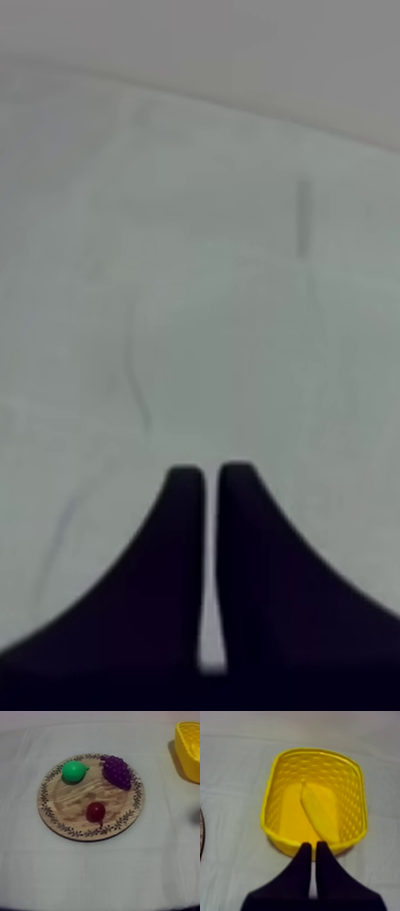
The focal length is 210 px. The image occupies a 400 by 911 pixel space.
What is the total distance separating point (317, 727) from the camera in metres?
0.52

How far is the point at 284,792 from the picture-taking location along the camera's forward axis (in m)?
0.47

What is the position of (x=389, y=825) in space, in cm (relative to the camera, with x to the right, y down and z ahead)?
(21.0, 3.4, 45.8)

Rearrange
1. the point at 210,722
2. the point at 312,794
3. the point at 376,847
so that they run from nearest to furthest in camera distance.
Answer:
1. the point at 376,847
2. the point at 312,794
3. the point at 210,722

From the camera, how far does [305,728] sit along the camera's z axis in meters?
0.53

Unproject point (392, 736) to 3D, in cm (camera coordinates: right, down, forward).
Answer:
(25.0, -20.7, 50.2)

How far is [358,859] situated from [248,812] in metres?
0.26

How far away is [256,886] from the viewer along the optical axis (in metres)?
0.37

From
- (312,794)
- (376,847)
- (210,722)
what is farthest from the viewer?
(210,722)

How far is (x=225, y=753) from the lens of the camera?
0.53 m

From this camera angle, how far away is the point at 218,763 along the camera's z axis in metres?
0.51

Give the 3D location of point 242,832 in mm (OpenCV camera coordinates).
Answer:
(-122, 44, 423)

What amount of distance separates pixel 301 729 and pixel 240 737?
0.607ft

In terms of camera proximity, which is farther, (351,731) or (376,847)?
(351,731)

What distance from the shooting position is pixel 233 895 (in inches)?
13.93

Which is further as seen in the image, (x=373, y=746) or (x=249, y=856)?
(x=373, y=746)

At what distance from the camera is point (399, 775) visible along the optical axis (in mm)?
544

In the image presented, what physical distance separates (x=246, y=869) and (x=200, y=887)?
0.10 metres

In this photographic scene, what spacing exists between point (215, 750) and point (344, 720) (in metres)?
0.36

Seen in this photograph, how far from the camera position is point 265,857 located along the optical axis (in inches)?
15.70

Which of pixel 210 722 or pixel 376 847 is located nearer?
pixel 376 847

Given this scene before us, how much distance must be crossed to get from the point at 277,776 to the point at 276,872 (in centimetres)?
19.0

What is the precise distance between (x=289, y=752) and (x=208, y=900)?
33.2 centimetres
